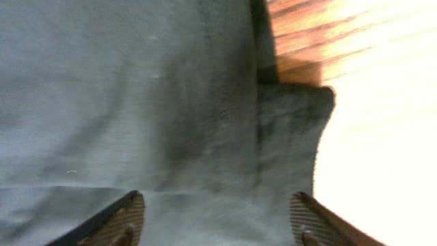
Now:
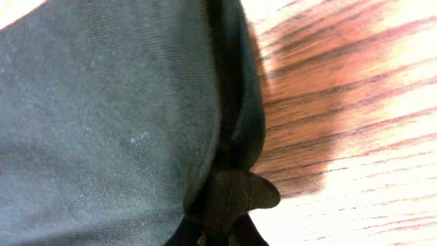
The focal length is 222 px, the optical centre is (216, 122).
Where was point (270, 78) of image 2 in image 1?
[274, 17]
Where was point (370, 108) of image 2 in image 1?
[343, 42]
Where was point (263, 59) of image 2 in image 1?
[270, 1]
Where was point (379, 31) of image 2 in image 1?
out of view
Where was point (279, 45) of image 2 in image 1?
out of view
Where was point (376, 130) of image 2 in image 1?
[346, 58]
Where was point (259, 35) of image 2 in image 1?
out of view
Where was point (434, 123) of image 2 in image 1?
[384, 53]
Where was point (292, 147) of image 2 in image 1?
[286, 72]
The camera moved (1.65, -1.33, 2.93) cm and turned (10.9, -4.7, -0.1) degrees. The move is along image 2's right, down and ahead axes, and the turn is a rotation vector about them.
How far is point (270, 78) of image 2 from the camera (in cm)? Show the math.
In image 1: (274, 17)
Lens distortion: small
Without the rotation = (274, 17) rotated by (-10.9, 4.7, 0.1) degrees = (289, 63)
Parallax in x = 289 - 270 = 19 px
Pixels from centre = 289 - 216 = 73 px
Depth = (focal length * move right - pixels from centre * move ahead) / parallax = (222 * 1.65 - 73 * 2.93) / 19 = (366.3 - 213.89) / 19 = 152.41 / 19 = 8.0 cm
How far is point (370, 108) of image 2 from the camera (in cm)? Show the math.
In image 1: (343, 42)
Lens distortion: small
Without the rotation = (343, 42) rotated by (-10.9, 4.7, 0.1) degrees = (361, 85)
Parallax in y = 85 - 108 = -23 px
Pixels from centre = 85 - 122 = -37 px
Depth = (focal length * move down - pixels from centre * move ahead) / parallax = (222 * (-1.33) - (-37) * 2.93) / (-23) = (-295.26 - (-108.41)) / (-23) = -186.85 / (-23) = 8.1 cm
